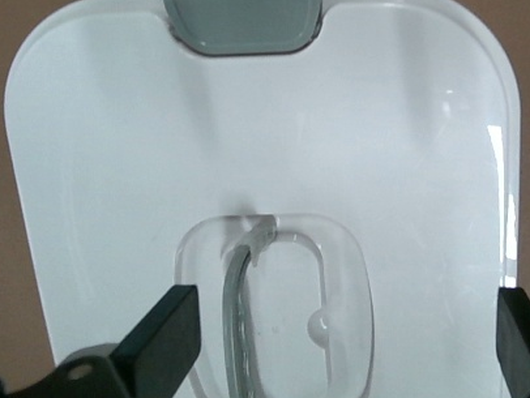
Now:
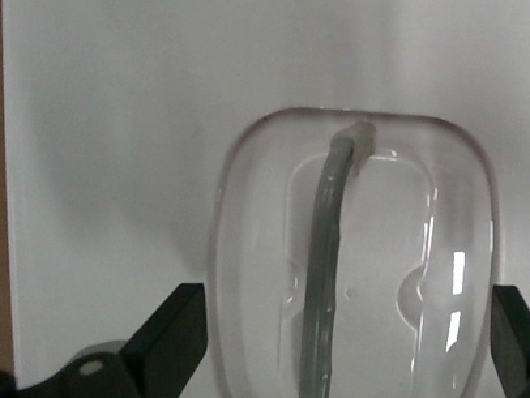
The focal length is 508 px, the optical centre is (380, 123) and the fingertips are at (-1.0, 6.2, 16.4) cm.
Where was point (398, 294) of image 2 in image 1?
[307, 328]
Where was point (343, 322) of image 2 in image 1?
[271, 349]
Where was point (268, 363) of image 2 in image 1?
[226, 377]
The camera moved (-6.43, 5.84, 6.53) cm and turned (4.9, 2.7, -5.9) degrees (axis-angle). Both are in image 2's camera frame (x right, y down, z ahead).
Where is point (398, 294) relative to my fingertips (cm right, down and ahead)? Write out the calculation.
Match in image 1: (307, 328)
Lens distortion: small
Corrected for the turn = (307, 328) rotated by (-4.9, -2.7, 5.9) degrees = (255, 372)
Shift in x = 255 − 398 = -143 px
Pixels from centre = 255 − 380 = -125 px
Depth = (focal length × move right − pixels from centre × move ahead) ÷ shift = (508 × (-6.43) − (-125) × 6.53) ÷ (-143) = (-3266.44 − (-816.25)) ÷ (-143) = -2450.19 ÷ (-143) = 17.1 cm
Right of the camera = (x − centre x) × depth ÷ focal length = (398 − 380) × 17.1 ÷ 508 = 0.6 cm
Down from the camera = (y − centre y) × depth ÷ focal length = (294 − 123) × 17.1 ÷ 508 = 5.8 cm
Offset = (right, down, depth) − fingertips = (0.6, 5.8, 17.1) − (-1.0, 6.2, 16.4) = (1.6, -0.4, 0.7) cm
Is that point where the fingertips would close? maybe
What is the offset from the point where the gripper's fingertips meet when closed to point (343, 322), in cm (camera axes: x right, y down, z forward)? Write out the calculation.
Match in image 1: (271, 349)
Lens distortion: small
Corrected for the turn = (271, 349) rotated by (-4.9, -2.7, 5.9) degrees = (214, 392)
Shift in x = 214 − 343 = -129 px
Pixels from centre = 214 − 380 = -166 px
Depth = (focal length × move right − pixels from centre × move ahead) ÷ shift = (508 × (-6.43) − (-166) × 6.53) ÷ (-129) = (-3266.44 − (-1083.98)) ÷ (-129) = -2182.46 ÷ (-129) = 16.9 cm
Right of the camera = (x − centre x) × depth ÷ focal length = (343 − 380) × 16.9 ÷ 508 = -1.2 cm
Down from the camera = (y − centre y) × depth ÷ focal length = (322 − 123) × 16.9 ÷ 508 = 6.6 cm
Offset = (right, down, depth) − fingertips = (-1.2, 6.6, 16.9) − (-1.0, 6.2, 16.4) = (-0.2, 0.4, 0.5) cm
Is that point where the fingertips would close? maybe
